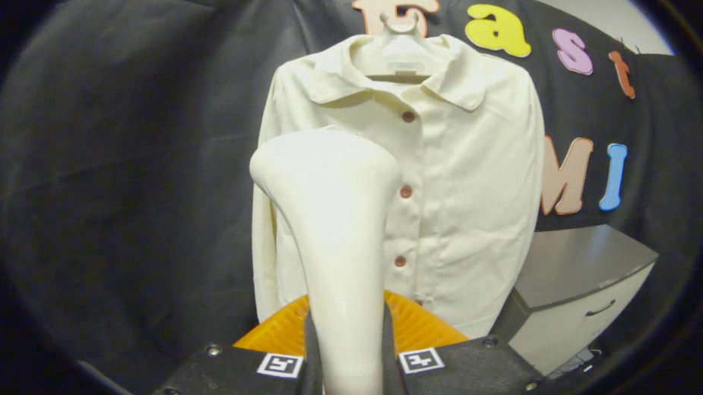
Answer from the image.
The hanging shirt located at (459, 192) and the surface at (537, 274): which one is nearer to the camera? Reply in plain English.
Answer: The hanging shirt located at (459, 192) is in front.
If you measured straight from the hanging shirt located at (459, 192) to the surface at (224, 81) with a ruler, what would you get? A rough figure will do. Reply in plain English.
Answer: They're about 60 centimeters apart.
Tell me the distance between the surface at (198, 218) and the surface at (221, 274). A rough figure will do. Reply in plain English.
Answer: ~19 centimeters
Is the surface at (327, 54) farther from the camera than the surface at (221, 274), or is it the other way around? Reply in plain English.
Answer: The surface at (221, 274) is farther.
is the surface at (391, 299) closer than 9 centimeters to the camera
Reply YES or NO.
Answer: NO
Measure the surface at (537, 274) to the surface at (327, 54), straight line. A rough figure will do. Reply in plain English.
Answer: It comes to 51 centimeters.
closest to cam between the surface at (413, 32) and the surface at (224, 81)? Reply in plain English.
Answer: The surface at (413, 32), it seems.
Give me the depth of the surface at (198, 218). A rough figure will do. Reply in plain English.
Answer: 53 centimeters.
